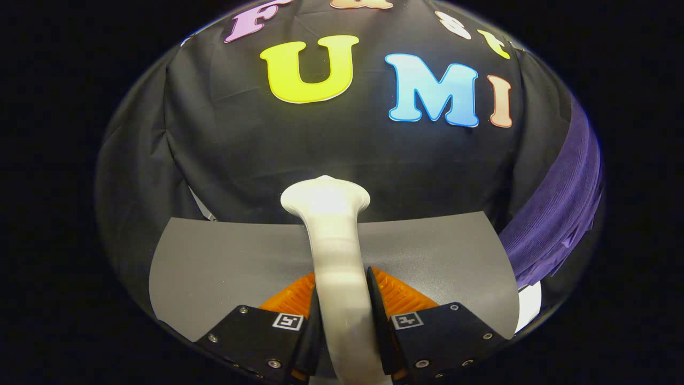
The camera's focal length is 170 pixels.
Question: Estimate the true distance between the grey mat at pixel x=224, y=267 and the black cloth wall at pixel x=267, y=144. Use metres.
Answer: 0.531

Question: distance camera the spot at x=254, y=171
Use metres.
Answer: 0.611

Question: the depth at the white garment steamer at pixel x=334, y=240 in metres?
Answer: 0.134

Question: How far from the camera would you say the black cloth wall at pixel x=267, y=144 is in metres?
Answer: 0.556

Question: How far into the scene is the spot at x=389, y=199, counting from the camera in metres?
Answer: 0.764

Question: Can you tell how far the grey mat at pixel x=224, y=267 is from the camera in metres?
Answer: 0.154

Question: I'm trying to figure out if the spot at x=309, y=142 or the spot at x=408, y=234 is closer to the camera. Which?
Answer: spot at x=408, y=234

